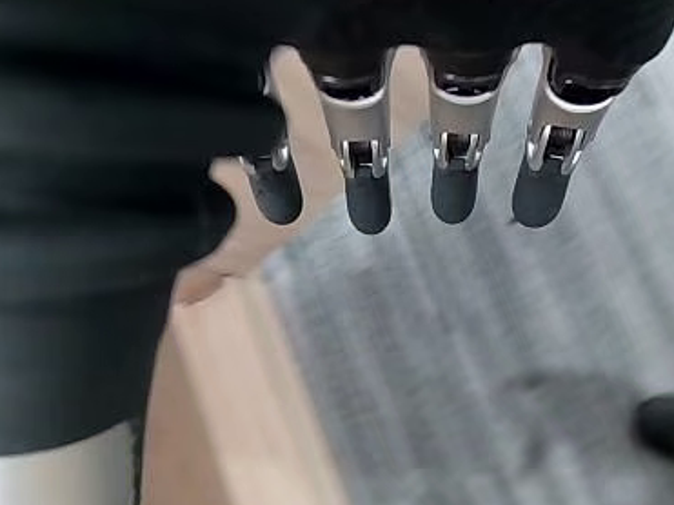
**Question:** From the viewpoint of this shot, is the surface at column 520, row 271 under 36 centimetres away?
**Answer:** no

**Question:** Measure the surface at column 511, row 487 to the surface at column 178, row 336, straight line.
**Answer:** around 47.3 centimetres

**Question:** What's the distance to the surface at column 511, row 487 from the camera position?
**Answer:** around 61.3 centimetres

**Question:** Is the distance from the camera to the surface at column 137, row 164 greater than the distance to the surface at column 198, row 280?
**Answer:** no

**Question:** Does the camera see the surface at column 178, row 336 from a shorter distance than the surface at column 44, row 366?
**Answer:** no

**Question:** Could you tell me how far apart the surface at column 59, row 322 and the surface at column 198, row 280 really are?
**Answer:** around 70.6 centimetres

